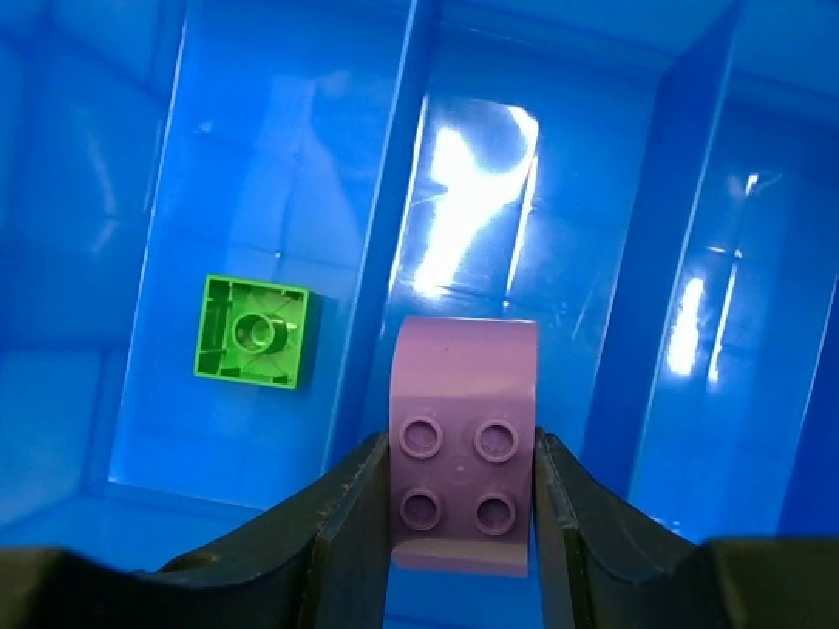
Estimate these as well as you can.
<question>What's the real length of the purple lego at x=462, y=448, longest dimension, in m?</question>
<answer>0.058 metres or so.</answer>
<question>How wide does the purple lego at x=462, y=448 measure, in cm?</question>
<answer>It measures about 3.2 centimetres.</answer>
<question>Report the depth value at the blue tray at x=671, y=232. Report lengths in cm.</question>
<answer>It's 16.9 centimetres away.</answer>
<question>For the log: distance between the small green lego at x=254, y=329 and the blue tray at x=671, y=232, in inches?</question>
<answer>5.1 inches or so.</answer>
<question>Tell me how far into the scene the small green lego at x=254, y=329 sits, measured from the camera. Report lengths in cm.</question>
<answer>Approximately 19.1 centimetres.</answer>
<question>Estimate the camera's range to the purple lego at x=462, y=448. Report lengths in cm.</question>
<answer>Depth: 13.3 centimetres.</answer>
